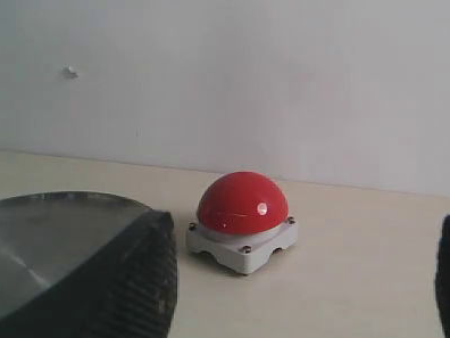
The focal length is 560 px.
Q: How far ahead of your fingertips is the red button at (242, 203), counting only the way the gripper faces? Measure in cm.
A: Roughly 35.8 centimeters ahead of the tips.
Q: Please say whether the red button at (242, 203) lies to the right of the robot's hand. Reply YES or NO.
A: NO
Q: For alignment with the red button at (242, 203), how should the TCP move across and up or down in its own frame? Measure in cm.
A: It's 5.6 centimeters to the left and 20.3 centimeters down in the gripper's frame.
